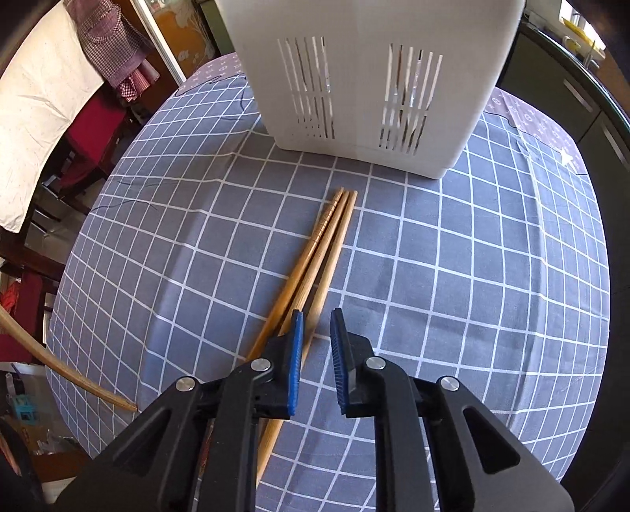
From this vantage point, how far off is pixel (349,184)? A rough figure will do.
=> 6 in
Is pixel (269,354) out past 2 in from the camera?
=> Yes
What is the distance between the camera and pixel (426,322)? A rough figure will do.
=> 5 in
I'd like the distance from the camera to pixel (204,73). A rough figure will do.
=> 10 in
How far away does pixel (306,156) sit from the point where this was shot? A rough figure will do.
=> 7 in
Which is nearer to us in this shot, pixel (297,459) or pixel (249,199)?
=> Pixel (297,459)
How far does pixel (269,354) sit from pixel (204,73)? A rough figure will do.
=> 15 in
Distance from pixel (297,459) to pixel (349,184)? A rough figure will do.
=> 7 in
